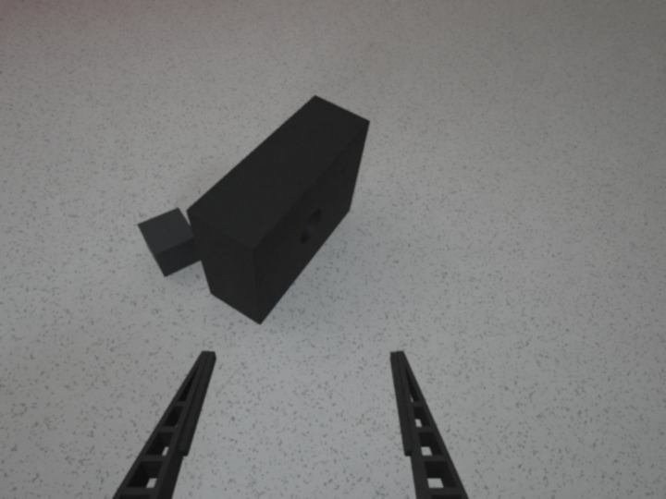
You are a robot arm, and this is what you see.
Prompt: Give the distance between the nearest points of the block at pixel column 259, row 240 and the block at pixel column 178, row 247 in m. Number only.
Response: 0.023

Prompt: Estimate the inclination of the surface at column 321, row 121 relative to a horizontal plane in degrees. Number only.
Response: 0

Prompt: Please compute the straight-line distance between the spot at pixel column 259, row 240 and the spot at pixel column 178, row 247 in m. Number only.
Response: 0.097

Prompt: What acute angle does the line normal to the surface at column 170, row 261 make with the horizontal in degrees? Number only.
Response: 0

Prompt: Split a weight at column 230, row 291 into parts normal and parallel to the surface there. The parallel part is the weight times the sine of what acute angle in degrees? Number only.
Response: 90

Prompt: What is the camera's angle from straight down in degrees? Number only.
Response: 35

